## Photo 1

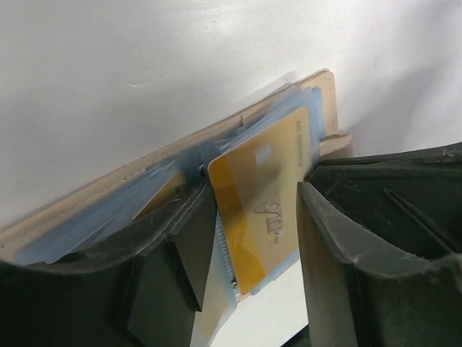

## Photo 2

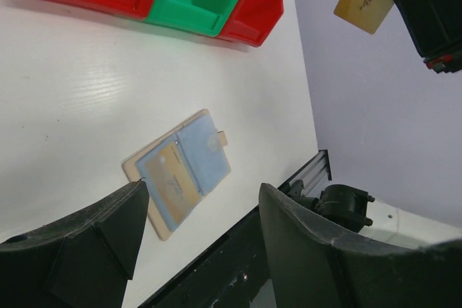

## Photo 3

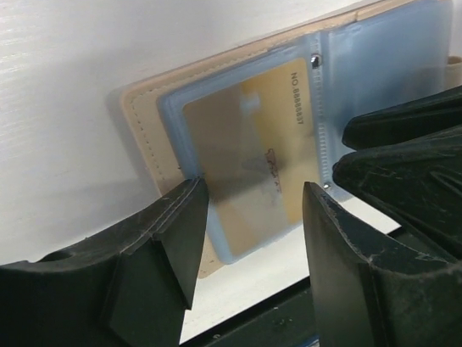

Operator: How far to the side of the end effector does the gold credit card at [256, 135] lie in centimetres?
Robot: right by 0.1 cm
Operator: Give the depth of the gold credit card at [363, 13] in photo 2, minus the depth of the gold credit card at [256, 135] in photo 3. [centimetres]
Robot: 14.2 cm
